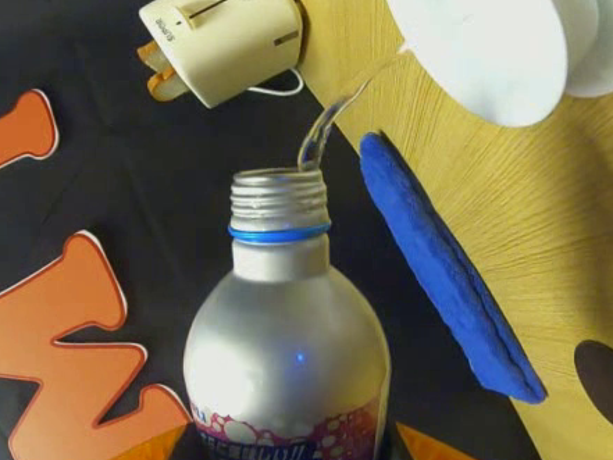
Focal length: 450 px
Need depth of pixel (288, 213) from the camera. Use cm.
10.2 cm
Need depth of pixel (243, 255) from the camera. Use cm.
10.6 cm
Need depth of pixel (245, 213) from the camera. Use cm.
10.4 cm
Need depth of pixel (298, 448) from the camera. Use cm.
9.6 cm
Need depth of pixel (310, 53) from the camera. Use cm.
51.6 cm
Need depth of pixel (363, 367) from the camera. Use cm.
10.4 cm
